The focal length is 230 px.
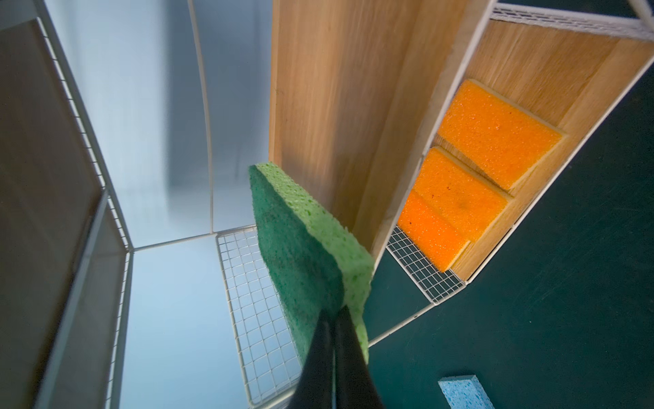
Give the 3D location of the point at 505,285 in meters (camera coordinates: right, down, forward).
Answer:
(0.237, 0.116, 0.304)

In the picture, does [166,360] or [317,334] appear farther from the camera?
[166,360]

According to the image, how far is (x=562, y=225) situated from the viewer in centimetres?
24.8

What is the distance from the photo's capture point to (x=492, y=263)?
31.5cm

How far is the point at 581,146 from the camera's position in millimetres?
228

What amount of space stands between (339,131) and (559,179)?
26.2 centimetres

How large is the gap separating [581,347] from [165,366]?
677mm

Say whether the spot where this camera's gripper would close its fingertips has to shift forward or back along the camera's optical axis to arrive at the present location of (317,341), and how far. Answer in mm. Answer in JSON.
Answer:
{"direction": "back", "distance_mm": 21}

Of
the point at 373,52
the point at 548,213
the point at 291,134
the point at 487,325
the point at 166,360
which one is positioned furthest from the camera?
the point at 166,360

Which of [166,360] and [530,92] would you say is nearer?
[530,92]

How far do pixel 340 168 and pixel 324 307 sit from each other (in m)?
0.082

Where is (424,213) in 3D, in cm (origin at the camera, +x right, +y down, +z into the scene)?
(15.0, 3.1, 35.6)

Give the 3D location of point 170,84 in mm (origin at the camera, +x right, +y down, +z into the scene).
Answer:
(-206, -132, 300)

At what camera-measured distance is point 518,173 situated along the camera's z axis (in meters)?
0.249

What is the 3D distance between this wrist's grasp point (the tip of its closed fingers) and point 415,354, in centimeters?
47.5

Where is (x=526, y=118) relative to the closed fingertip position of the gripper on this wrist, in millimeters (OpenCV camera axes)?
(208, -122, 144)

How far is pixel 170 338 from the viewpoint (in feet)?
1.484

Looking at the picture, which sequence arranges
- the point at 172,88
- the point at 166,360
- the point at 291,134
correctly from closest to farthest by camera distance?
the point at 291,134, the point at 172,88, the point at 166,360

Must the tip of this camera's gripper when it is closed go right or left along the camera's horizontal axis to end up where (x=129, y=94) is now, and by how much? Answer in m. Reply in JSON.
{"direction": "left", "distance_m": 0.246}

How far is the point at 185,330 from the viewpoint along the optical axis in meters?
0.462

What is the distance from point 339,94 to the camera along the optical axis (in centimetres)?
13.7

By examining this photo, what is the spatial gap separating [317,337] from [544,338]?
0.352 m

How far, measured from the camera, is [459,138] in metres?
0.297

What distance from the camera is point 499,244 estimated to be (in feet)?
0.978

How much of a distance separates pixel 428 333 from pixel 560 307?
0.217 meters

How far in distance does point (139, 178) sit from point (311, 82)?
30.6 cm

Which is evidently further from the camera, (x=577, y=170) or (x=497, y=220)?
(x=497, y=220)
